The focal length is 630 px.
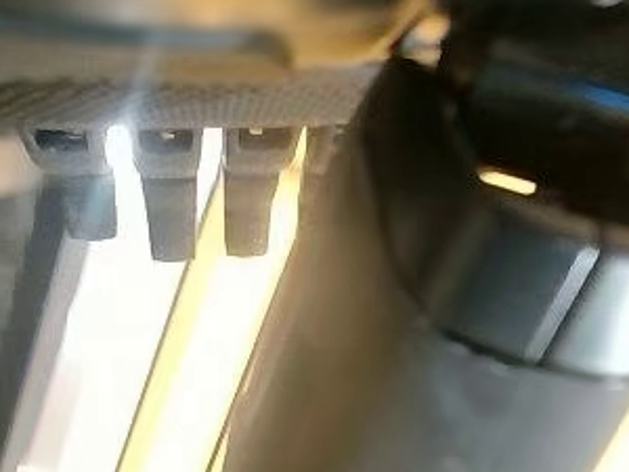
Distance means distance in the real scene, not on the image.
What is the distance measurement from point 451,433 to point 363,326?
1.2 cm

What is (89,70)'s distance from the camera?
6.5cm

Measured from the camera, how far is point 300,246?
2.63 inches

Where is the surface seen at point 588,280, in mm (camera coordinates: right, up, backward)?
(20, -4, -51)

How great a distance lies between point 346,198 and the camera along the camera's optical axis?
0.06 m

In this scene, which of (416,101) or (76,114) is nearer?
(416,101)

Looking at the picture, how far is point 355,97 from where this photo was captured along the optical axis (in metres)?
0.08

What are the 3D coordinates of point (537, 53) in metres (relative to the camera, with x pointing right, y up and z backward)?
(0.018, 0.015, -0.057)

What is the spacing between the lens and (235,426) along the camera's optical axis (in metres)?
0.07

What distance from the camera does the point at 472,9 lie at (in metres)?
0.06

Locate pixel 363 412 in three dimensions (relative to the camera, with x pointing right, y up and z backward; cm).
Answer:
(0.4, -1.7, -6.0)

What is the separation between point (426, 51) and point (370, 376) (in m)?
0.03

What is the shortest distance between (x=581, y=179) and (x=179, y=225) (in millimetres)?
105

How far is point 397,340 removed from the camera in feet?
0.18

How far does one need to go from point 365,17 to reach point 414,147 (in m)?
0.01

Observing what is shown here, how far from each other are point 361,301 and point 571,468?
25 mm

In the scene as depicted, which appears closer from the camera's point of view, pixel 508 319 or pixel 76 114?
pixel 508 319

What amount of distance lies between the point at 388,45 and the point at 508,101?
1.2cm

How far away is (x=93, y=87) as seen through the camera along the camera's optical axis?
7.0cm

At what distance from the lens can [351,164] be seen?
0.06 m
